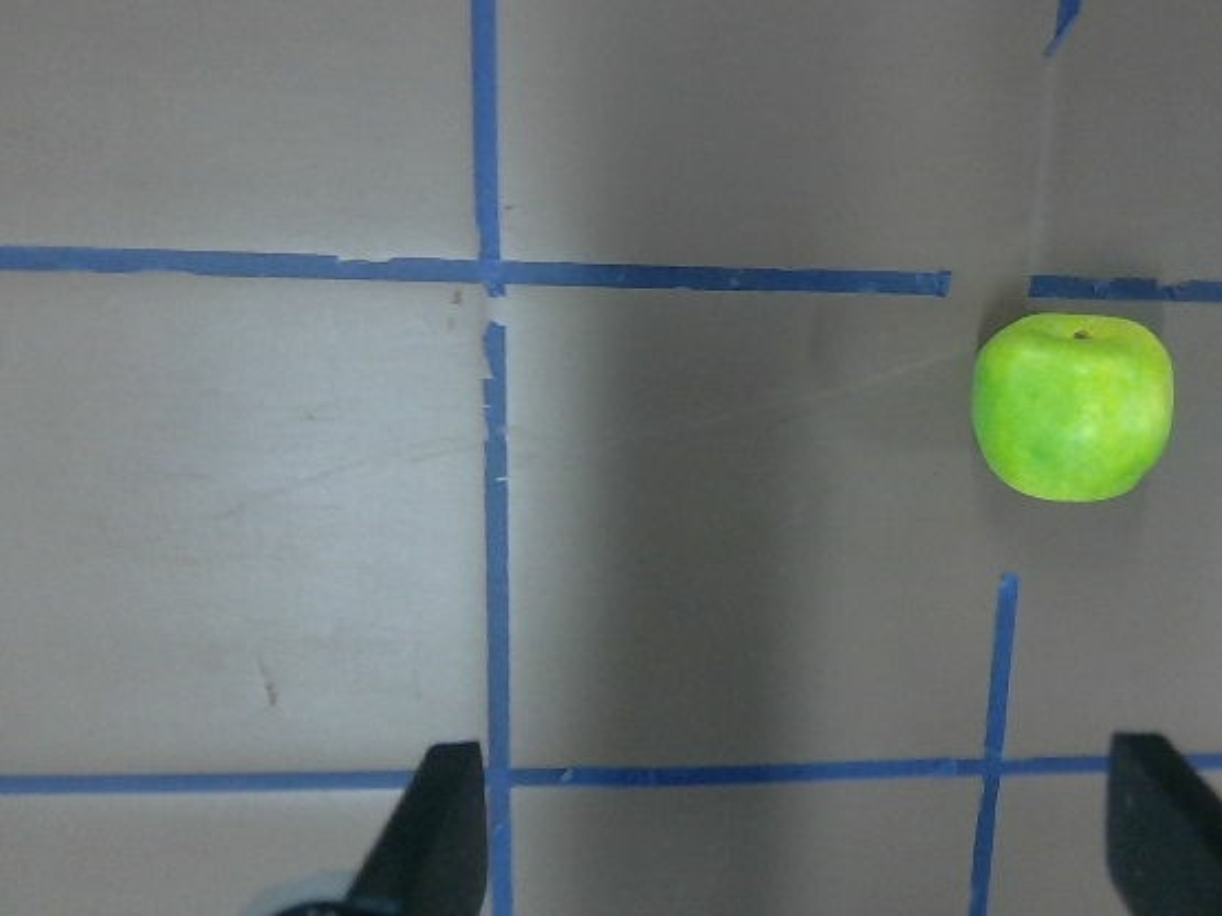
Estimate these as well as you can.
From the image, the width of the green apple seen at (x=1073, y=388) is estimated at 7 cm.
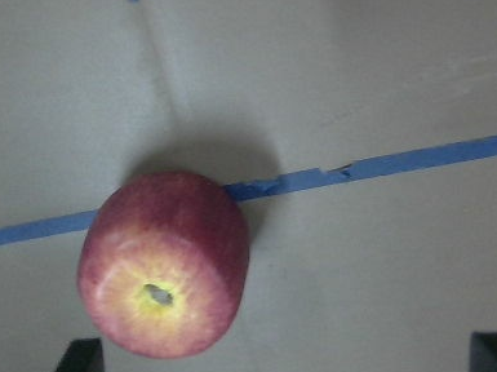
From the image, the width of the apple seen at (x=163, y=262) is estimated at 7 cm.
